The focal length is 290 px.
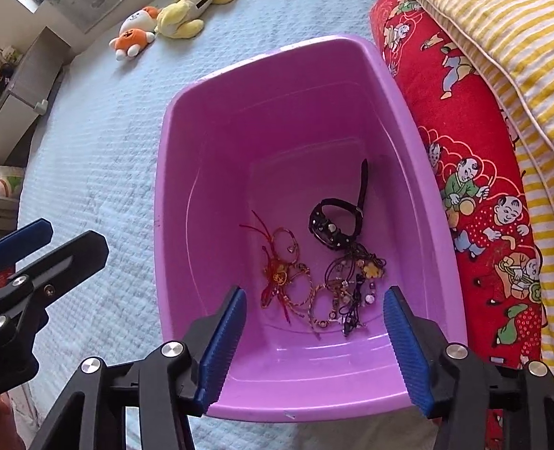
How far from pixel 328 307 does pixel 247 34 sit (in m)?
0.607

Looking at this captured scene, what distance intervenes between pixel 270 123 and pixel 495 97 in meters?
0.290

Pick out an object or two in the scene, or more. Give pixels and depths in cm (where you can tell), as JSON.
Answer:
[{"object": "black watch", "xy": [332, 221]}, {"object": "gold charm", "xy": [278, 276], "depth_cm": 40.5}, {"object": "purple plastic bin", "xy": [181, 151], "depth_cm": 32.3}]

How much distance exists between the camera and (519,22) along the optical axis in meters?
0.091

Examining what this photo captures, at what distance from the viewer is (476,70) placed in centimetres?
17.9

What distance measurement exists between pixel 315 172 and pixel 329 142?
0.175 feet

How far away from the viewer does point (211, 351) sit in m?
0.088

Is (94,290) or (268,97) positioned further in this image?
(94,290)

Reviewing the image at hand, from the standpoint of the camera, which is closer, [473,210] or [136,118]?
[473,210]

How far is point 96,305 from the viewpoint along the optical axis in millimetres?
535

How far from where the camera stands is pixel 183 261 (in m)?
0.292

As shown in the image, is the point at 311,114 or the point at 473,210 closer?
the point at 473,210

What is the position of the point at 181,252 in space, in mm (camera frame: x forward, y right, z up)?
(293, -101, -28)

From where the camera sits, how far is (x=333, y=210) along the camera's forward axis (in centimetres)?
40.7

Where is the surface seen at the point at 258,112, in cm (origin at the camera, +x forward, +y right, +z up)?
(36.6, -2.7, 14.8)

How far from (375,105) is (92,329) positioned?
2.247 ft

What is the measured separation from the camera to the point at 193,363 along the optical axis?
0.265ft

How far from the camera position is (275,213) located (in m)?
0.438
